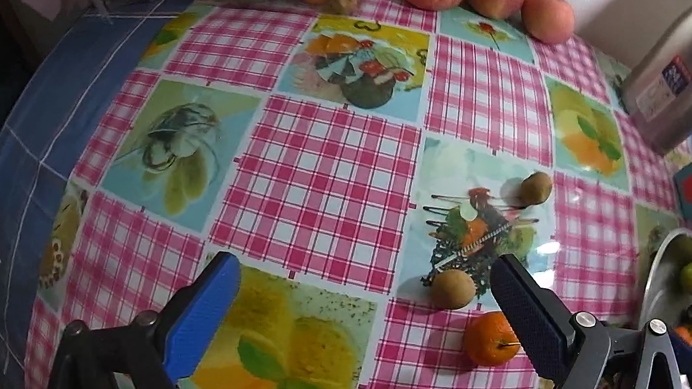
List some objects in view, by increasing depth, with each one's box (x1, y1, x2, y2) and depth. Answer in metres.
1. brown round fruit: [463, 311, 520, 366], 0.145 m
2. brown round fruit: [431, 269, 476, 310], 0.164 m
3. brown round fruit: [519, 172, 553, 206], 0.200 m

